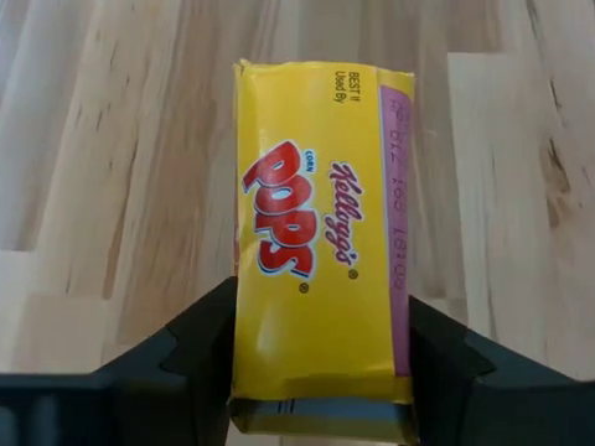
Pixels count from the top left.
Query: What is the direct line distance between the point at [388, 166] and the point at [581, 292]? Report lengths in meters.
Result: About 0.179 m, straight-line.
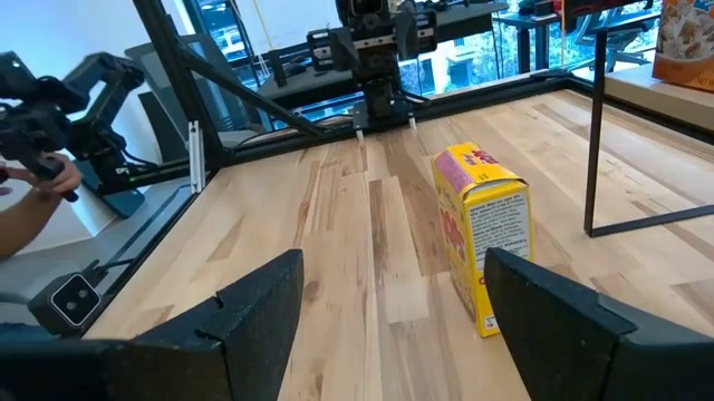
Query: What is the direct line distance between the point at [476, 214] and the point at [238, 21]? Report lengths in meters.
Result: About 3.636 m, straight-line.
